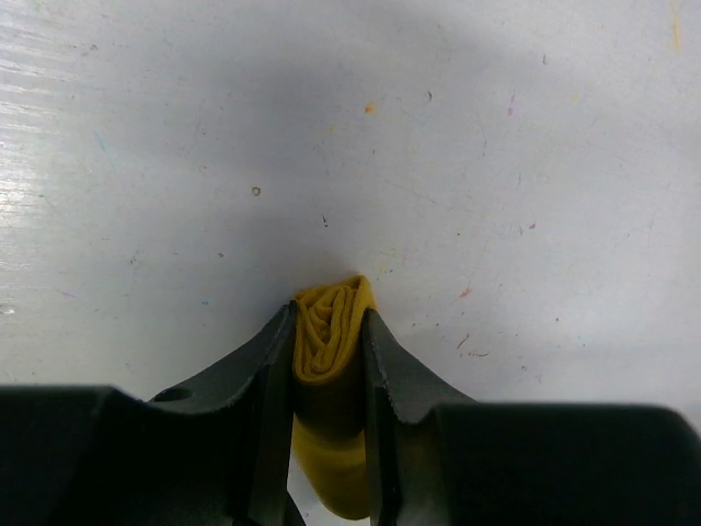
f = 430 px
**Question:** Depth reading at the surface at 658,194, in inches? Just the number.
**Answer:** 8.5

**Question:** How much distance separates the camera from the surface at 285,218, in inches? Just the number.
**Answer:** 5.4

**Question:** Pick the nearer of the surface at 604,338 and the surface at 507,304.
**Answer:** surface at 507,304

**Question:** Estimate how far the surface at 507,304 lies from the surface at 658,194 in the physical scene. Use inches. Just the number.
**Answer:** 3.9

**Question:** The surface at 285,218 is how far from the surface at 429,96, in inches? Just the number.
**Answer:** 2.4

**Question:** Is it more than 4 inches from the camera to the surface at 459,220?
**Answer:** Yes

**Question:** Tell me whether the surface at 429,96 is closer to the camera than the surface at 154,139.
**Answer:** No

